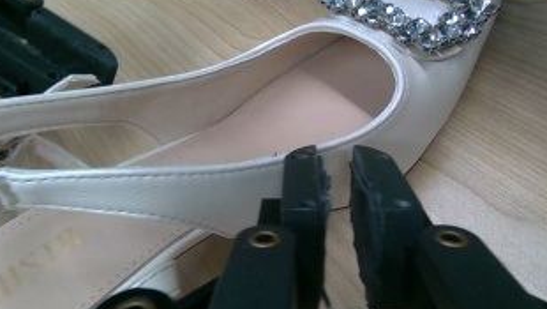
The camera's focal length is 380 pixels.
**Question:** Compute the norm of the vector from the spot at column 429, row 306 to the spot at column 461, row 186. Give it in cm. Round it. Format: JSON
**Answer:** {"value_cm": 8}

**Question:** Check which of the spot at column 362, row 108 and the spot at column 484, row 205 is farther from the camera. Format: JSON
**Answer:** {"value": "spot at column 362, row 108"}

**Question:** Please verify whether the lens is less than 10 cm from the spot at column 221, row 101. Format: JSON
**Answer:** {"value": false}

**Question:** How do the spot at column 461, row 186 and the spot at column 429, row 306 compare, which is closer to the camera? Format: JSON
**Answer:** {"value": "spot at column 429, row 306"}

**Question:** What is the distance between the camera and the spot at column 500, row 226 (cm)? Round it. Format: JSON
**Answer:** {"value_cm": 12}

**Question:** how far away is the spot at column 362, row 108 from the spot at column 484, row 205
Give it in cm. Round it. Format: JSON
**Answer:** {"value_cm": 6}

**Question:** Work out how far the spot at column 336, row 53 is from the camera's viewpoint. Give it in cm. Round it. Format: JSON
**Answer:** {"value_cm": 17}

